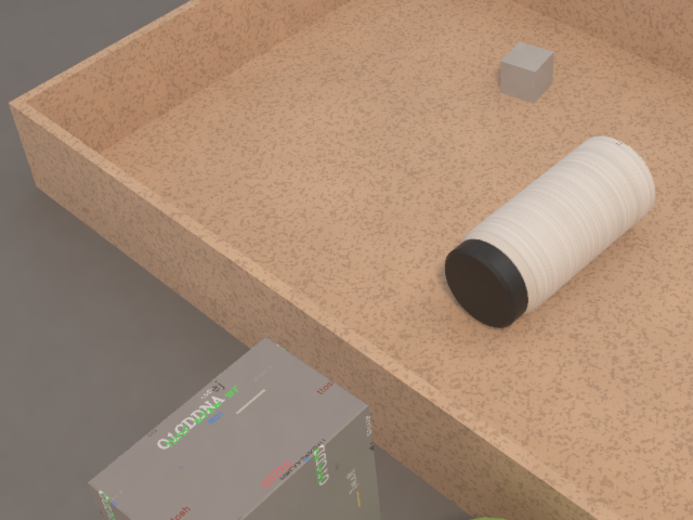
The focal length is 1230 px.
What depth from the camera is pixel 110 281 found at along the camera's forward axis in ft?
2.649

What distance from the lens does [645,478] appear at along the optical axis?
66.0 centimetres

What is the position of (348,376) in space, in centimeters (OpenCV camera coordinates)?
(0.1, 6.4, 67.3)

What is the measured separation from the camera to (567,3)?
37.65 inches

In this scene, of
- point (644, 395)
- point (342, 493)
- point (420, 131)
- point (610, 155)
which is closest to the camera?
point (342, 493)

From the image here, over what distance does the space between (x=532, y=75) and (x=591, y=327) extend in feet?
0.743

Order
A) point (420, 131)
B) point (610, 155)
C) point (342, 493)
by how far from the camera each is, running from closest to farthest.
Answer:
point (342, 493) → point (610, 155) → point (420, 131)

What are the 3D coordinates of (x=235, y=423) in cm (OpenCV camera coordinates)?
(-4.5, 6.6, 50.0)

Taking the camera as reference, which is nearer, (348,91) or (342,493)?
(342,493)

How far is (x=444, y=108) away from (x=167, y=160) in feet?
0.677

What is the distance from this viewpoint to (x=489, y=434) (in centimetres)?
60.0

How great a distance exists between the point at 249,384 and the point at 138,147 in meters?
0.425

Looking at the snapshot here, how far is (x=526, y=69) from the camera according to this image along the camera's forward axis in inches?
34.85

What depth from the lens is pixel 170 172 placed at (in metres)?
0.878

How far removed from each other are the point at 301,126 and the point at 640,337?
0.307 m

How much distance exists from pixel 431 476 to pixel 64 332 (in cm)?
26.1

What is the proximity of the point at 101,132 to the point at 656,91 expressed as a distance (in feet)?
1.333

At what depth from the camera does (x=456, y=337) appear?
74.4cm

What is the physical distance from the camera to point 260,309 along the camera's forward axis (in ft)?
2.332

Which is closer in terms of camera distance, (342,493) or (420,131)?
(342,493)

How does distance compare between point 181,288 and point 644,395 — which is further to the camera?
point 181,288

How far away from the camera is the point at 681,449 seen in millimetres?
672

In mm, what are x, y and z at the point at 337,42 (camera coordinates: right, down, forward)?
(-7, -173, 978)
